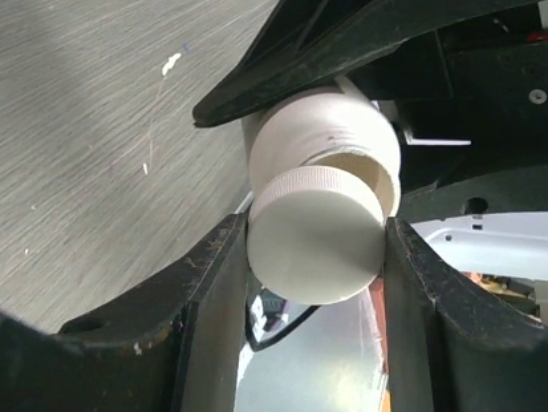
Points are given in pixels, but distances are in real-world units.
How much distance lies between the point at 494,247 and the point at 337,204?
326 mm

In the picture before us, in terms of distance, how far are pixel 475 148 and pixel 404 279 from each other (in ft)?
0.38

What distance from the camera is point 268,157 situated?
15.6cm

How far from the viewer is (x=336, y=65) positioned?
0.16 meters

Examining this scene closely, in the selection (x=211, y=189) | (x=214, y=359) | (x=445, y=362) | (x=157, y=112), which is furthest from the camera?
(x=211, y=189)

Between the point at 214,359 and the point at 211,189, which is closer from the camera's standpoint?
the point at 214,359

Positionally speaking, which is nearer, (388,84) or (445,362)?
(445,362)

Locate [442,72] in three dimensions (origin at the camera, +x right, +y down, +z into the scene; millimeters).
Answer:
(62, -49, 184)

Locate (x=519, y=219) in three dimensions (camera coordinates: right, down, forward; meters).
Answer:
(0.205, 0.012, 0.419)

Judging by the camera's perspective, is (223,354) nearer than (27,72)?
Yes

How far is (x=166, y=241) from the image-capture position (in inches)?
15.82

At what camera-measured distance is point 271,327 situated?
1.802 feet

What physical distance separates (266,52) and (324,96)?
41 millimetres

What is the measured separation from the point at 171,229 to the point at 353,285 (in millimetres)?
283

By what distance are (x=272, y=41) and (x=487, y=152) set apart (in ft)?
0.30

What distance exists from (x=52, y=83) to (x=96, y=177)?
2.49 inches

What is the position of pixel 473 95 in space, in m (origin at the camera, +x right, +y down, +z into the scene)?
(0.073, -0.041, 0.183)

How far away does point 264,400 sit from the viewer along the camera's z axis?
1.770 feet

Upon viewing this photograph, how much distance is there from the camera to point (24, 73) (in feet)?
0.95

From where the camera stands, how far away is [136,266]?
371 millimetres

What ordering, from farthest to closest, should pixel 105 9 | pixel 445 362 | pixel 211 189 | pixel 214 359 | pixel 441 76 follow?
pixel 211 189 → pixel 105 9 → pixel 441 76 → pixel 214 359 → pixel 445 362

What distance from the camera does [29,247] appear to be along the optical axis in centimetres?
29.4

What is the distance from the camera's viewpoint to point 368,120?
0.515ft
